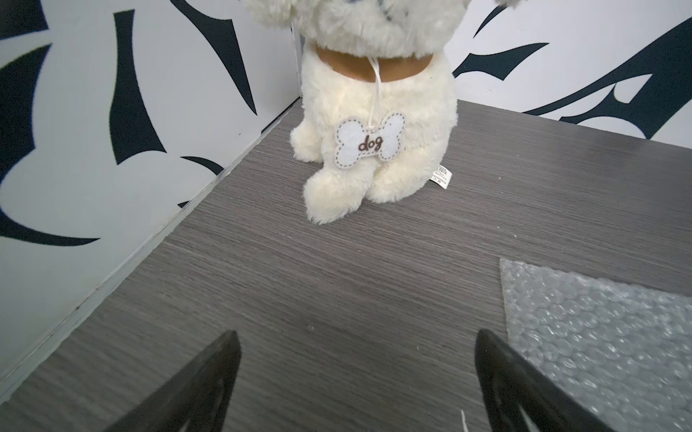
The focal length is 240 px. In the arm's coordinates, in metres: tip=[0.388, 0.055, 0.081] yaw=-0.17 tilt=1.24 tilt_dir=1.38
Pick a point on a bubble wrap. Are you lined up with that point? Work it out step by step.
Bubble wrap: at (604, 335)
Spot straight below the gripper: (344, 382)
Offset right in the picture ≈ 0.174 m
Offset up in the picture ≈ 0.025 m
Picture right, in the arm's axes = (cos(yaw), sin(yaw)) = (cos(-0.17), sin(-0.17)) = (0.986, -0.169)
Picture up, in the arm's axes = (-sin(yaw), cos(yaw)) = (0.169, 0.986)
Move = offset right × picture right + offset up × picture up = 0.174 × (0.986, -0.169) + 0.025 × (0.169, 0.986) = (0.176, -0.005) m
New position = tip + move = (0.388, 0.055) + (0.176, -0.005) = (0.564, 0.050) m
Length of the move = √(0.176² + (-0.005)²) = 0.176 m
Lined up (within 0.02 m)? 0.176 ≥ 0.02, so no
